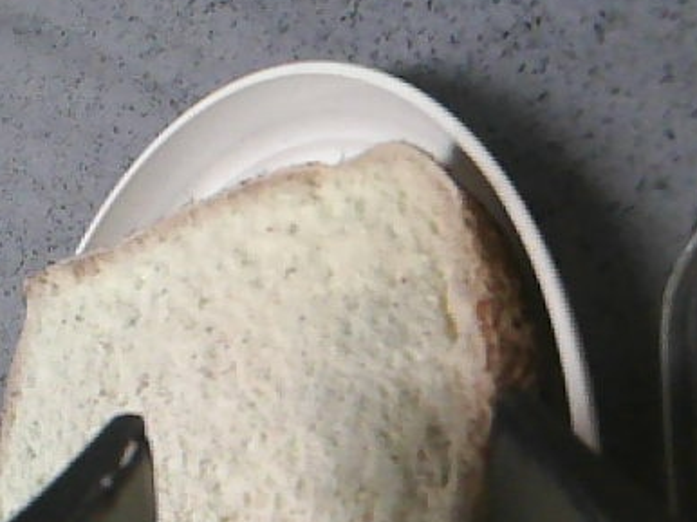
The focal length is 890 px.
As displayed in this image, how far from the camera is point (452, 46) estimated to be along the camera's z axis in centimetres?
21.8

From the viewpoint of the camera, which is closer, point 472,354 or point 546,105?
point 472,354

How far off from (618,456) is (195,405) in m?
0.079

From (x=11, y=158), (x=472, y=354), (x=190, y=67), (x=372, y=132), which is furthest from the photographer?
(x=11, y=158)

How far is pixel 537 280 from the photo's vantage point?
0.159 meters

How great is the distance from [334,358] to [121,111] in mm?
199

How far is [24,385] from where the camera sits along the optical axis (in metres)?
0.218

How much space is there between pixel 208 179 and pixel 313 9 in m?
0.059

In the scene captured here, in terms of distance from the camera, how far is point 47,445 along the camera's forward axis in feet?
0.660

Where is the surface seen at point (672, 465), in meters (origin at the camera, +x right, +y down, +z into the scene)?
(0.051, 0.032, 0.146)

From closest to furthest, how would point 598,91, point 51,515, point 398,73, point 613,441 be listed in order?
point 51,515
point 613,441
point 598,91
point 398,73

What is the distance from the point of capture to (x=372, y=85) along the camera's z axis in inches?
7.55

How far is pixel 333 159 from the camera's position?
0.225 metres

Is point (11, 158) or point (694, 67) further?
point (11, 158)

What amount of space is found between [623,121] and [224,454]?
0.334 ft

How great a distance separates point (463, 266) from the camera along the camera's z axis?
6.00 inches

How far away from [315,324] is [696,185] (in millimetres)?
75

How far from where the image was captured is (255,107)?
0.230 metres

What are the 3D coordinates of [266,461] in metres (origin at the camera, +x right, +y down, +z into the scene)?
(-0.015, 0.035, 0.159)

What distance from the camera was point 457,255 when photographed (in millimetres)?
154

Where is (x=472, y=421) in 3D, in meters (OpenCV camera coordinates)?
(0.019, 0.025, 0.139)

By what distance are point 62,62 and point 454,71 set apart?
0.219 m

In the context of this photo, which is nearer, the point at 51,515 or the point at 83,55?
the point at 51,515
